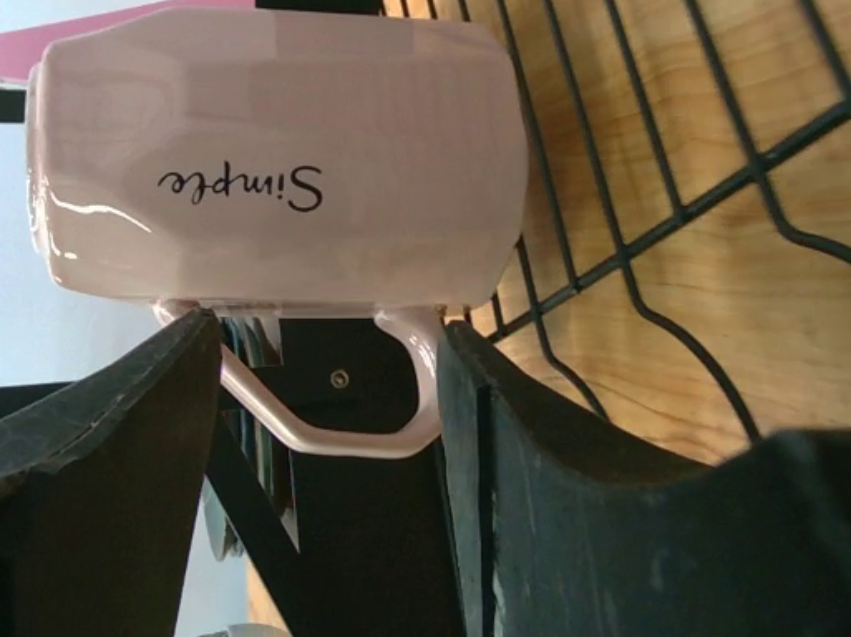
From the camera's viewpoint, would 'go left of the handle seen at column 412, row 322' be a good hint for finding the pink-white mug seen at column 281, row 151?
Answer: Yes
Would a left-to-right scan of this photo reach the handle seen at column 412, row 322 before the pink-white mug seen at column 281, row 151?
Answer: No
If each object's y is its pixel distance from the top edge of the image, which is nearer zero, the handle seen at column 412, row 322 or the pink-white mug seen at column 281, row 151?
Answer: The pink-white mug
